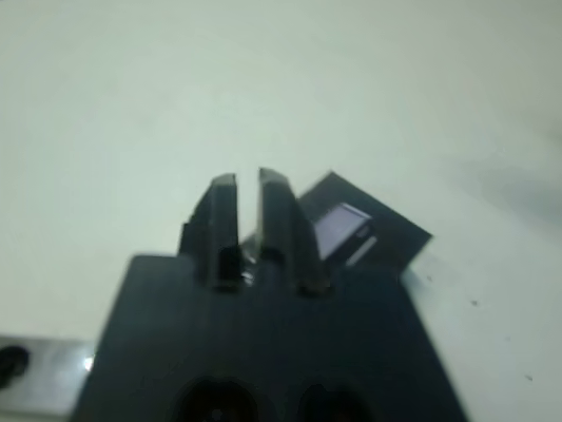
(1) In this picture, how far from the camera is the spot at pixel x=482, y=26 (mm)? Tell me briefly.
Solution: Looks like 410 millimetres.
(2) Tell me the distance from the viewpoint to the spot at pixel x=544, y=271. Measure in mm. Answer in a sentence.
Solution: It's 171 millimetres away.
(3) What's the z-distance of the spot at pixel x=152, y=214 from the camera (mm)? Tell me briefly.
Solution: Approximately 174 millimetres.
(4) Distance from camera to the spot at pixel x=476, y=338: does it exceed 200 millimetres? Return a boolean.
Solution: False
(5) How far away from the viewer does the spot at pixel x=383, y=174 sit (mm)? Answer in a sentence.
Solution: It's roughly 211 millimetres from the lens.
(6) Is the spot at pixel x=393, y=112 less than 600 millimetres out from the lens? Return a boolean.
Solution: True
